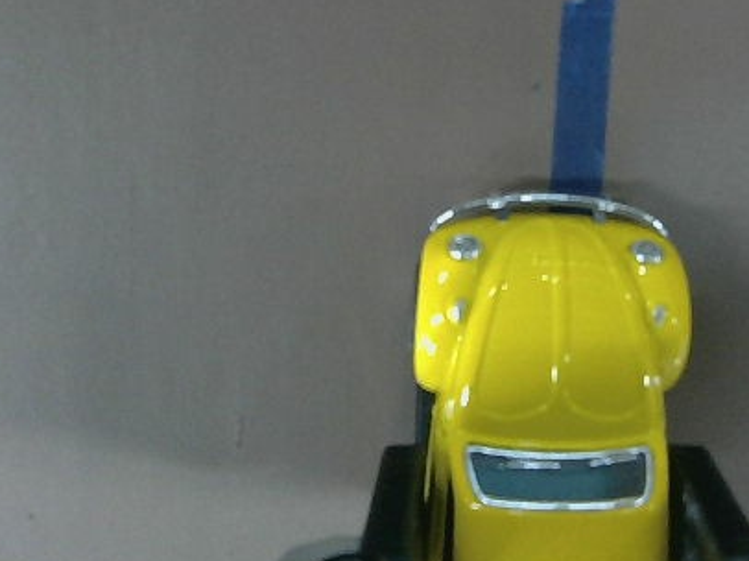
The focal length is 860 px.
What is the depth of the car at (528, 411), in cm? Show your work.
Physical size ≈ 3.9 cm
Edges: (426, 410), (665, 413)
Size in the image = √((665 - 426)² + (413 - 410)²) = 239 px
Depth = focal length × physical size / size in the image = 860 × 3.9 / 239 = 14.0 cm
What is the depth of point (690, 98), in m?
0.161
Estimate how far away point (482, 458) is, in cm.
13.1
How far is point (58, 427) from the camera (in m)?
0.162
